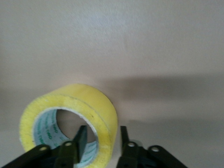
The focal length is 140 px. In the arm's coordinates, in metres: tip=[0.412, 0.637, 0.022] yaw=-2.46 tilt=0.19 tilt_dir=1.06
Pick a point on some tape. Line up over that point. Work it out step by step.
Tape: at (87, 96)
Going straight down, the gripper lands at: (104, 133)
Offset right in the image ≈ -0.016 m
Offset up in the image ≈ 0.047 m
Image right, in the arm's axes = (cos(yaw), sin(yaw)) = (cos(-2.46), sin(-2.46)) = (-0.777, -0.630)
Image up, in the arm's axes = (-sin(yaw), cos(yaw)) = (0.630, -0.777)
Move = offset right × image right + offset up × image up = -0.016 × (-0.777, -0.630) + 0.047 × (0.630, -0.777) = (0.042, -0.026) m
Goal = tip + move = (0.412, 0.637) + (0.042, -0.026) = (0.454, 0.611) m
Length of the move = √(0.042² + (-0.026)²) = 0.049 m
Lined up already (within 0.02 m)? 0.049 ≥ 0.02, so no
